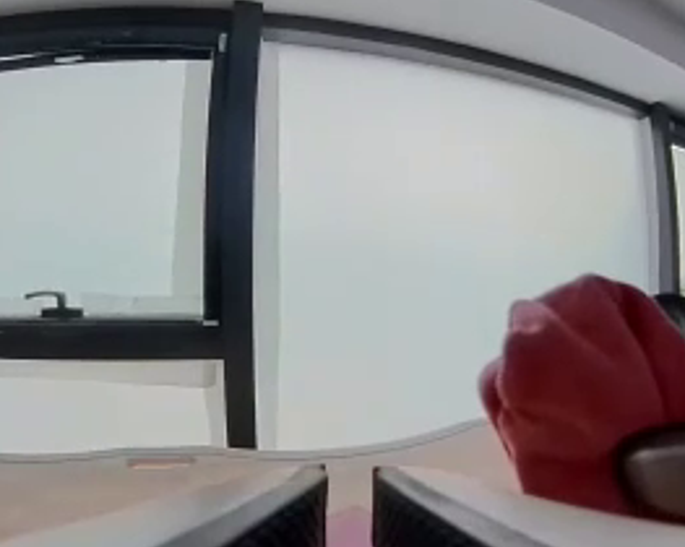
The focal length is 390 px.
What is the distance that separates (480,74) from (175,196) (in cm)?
103.7

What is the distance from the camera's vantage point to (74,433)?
90.5cm

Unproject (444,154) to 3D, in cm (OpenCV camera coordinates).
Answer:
(31.2, -36.6, 116.1)

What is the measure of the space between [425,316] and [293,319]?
15.18 inches

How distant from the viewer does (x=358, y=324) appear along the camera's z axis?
109.2 centimetres

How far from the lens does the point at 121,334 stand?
0.90 m

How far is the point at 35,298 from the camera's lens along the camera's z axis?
2.889 ft

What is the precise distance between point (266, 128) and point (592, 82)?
1234mm

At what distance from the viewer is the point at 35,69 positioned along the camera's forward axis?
2.861 ft

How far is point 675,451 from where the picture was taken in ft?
0.30

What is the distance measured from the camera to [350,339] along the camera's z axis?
1086 millimetres

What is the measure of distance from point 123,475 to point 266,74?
1.02m

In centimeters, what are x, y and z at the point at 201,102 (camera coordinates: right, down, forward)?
(-38.0, -46.2, 98.3)

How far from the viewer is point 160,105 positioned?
971mm

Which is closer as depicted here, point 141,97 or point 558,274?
point 141,97

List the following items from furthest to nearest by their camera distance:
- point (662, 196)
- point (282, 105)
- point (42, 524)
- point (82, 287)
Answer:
point (662, 196) > point (282, 105) > point (82, 287) > point (42, 524)

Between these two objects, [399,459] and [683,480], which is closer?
[683,480]

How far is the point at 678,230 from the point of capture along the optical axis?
1.31 meters

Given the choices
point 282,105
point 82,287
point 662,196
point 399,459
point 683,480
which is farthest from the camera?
point 662,196

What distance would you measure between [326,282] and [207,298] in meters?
0.33

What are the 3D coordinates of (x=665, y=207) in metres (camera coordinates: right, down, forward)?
(1.313, -0.272, 1.323)

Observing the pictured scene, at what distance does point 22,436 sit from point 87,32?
112.4 cm

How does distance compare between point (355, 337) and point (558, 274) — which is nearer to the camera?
point (355, 337)
